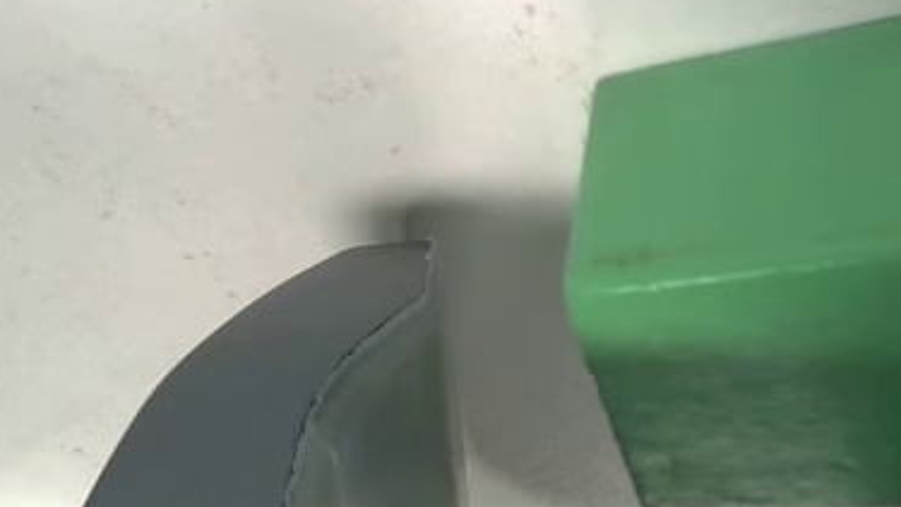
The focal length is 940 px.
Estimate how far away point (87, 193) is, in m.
0.152
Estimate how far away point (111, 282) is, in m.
0.167
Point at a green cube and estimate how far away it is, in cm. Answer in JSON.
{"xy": [794, 263], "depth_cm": 8.3}
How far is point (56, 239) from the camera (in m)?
0.162
